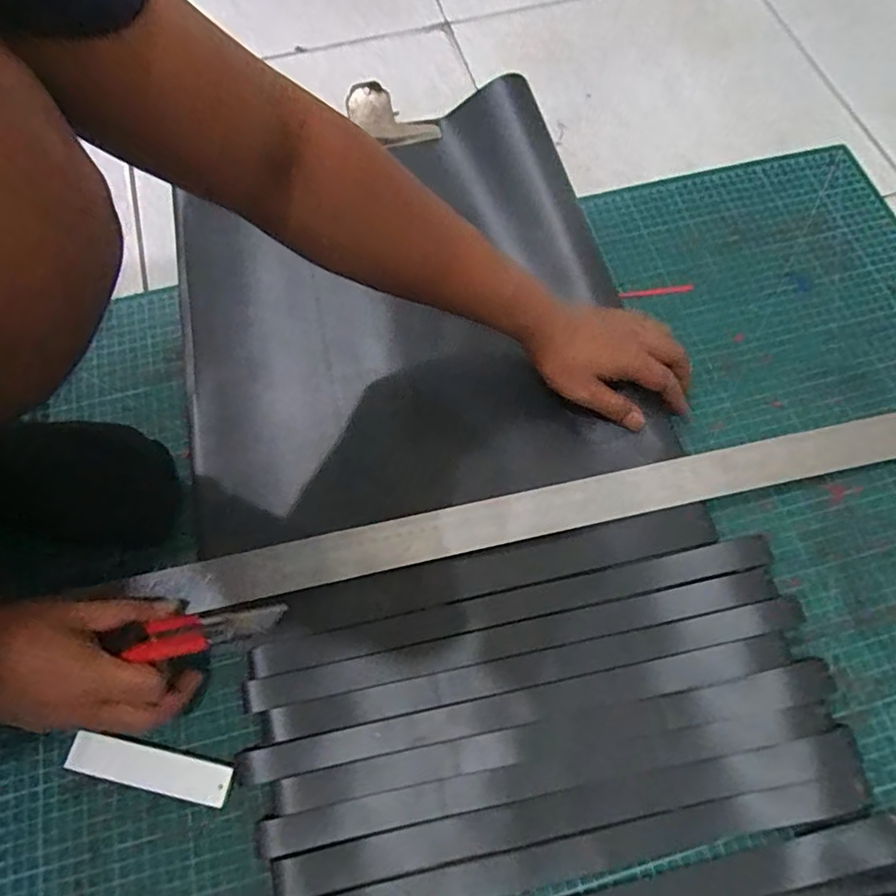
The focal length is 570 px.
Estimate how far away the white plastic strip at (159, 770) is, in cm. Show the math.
Endpoints: (70, 747), (230, 789)
Physical size ≈ 11.9 cm
Apparent size = √((230 − 70)² + (789 − 747)²) = 165 px
Distance = focal length × physical size ÷ apparent size = 570 × 11.9 ÷ 165 = 41.1 cm
